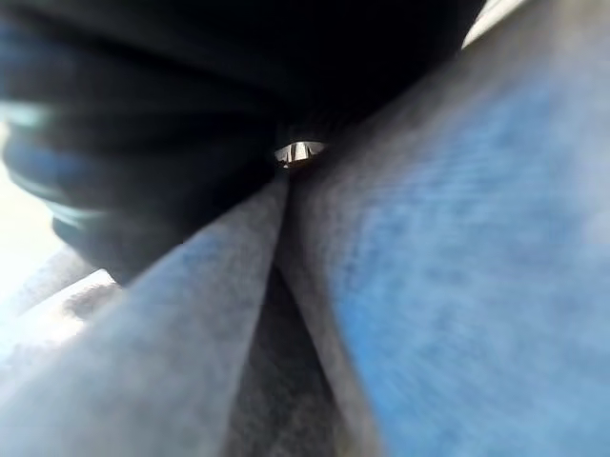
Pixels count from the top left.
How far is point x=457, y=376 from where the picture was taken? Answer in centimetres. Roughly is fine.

5 centimetres

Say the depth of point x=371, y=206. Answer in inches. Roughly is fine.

3 inches

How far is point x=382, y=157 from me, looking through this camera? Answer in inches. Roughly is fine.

3 inches

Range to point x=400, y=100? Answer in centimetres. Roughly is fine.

7 centimetres

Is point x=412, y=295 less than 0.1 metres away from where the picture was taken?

Yes

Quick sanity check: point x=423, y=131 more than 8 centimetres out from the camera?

No

